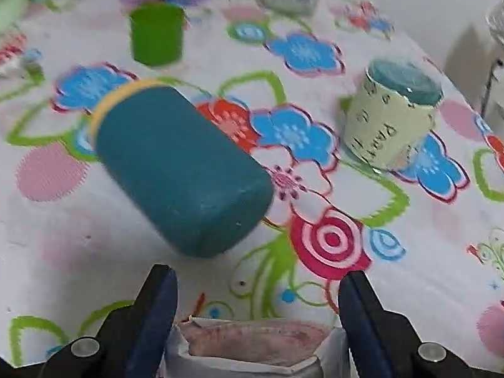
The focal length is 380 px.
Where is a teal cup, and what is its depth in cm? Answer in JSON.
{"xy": [183, 169], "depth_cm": 19.4}
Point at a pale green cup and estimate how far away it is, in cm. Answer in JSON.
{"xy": [395, 122], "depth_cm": 24.8}
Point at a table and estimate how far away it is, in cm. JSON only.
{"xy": [52, 240], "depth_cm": 20.8}
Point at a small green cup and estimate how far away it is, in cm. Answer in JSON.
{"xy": [156, 32], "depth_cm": 31.8}
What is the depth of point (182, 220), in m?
0.185
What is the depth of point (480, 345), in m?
0.193
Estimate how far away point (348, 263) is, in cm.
22.6
